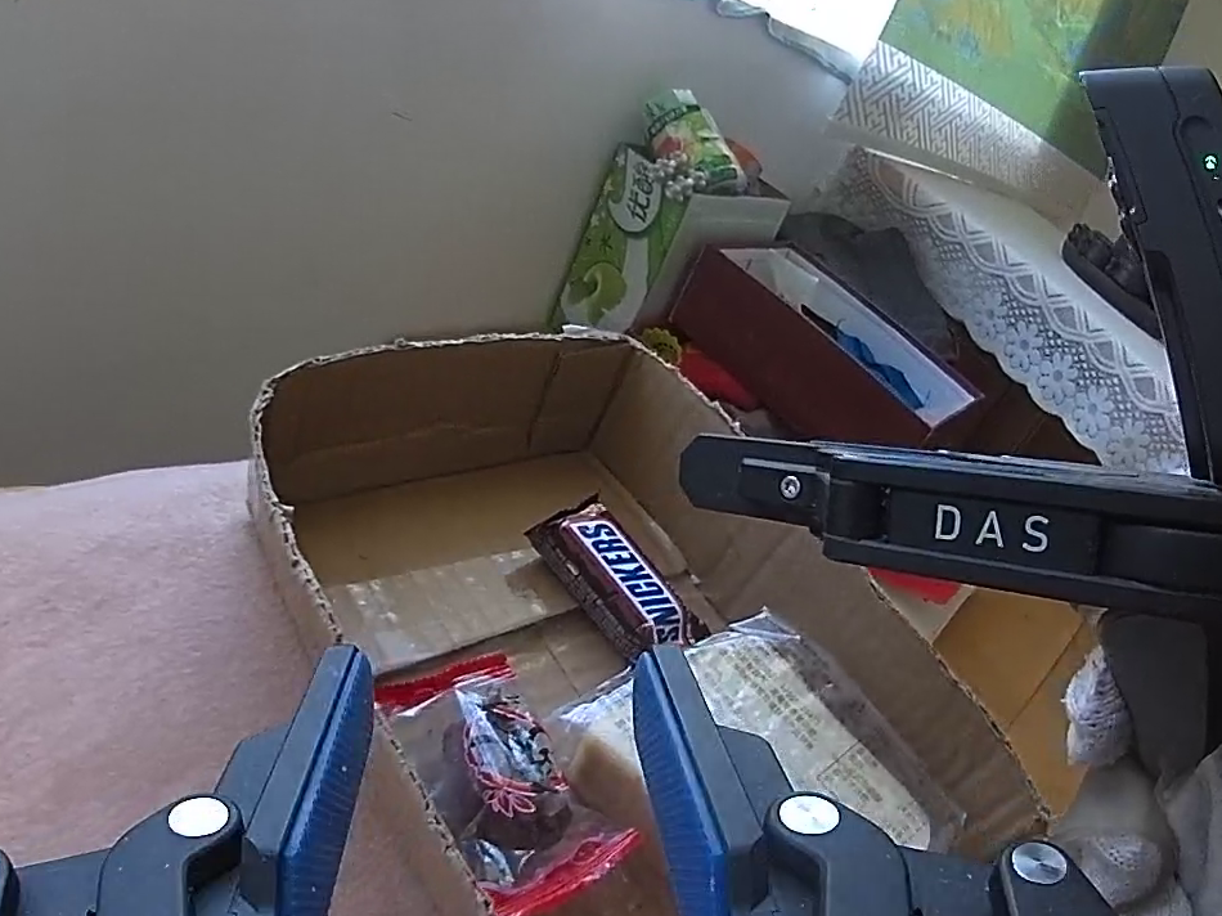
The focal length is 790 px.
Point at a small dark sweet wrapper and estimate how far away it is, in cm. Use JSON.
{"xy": [585, 544], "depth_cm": 27.9}
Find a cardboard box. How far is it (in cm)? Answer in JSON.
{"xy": [400, 481], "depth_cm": 31.0}
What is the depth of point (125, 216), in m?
0.57
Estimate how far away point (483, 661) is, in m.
0.24
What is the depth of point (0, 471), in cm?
65.0
